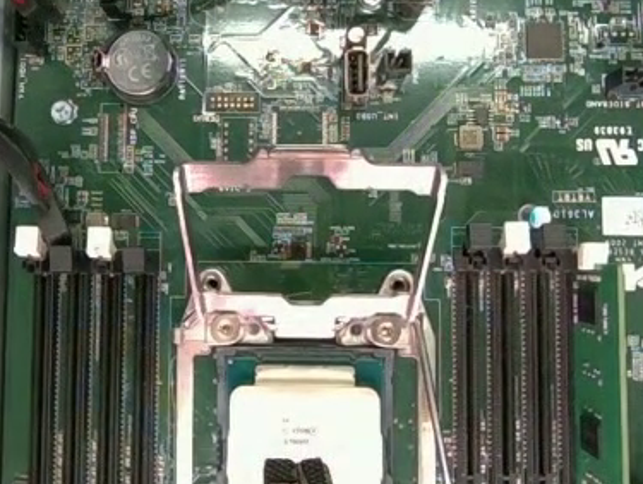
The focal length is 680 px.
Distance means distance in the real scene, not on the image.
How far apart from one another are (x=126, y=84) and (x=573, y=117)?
0.441 ft

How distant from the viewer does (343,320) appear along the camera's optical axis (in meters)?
0.198

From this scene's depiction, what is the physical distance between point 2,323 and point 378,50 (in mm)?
141

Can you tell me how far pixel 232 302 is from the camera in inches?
7.83

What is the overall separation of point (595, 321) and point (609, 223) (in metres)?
0.036

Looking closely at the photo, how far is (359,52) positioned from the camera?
0.193m

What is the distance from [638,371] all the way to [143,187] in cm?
15.6

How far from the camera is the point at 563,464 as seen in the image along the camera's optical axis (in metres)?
0.204

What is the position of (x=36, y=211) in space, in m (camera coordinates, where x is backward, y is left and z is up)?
(-0.179, 0.078, 0.008)

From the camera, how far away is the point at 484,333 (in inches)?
7.97

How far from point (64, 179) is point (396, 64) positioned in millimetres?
106

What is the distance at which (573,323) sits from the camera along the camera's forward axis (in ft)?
0.656

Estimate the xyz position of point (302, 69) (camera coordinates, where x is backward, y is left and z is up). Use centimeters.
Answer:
(-20.5, 0.6, 5.3)

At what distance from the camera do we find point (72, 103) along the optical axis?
201mm

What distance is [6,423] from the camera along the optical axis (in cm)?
19.8

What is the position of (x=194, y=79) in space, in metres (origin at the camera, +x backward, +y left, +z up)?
(-0.204, 0.039, 0.050)

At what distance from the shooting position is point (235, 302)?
199 mm

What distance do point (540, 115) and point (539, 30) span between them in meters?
0.026
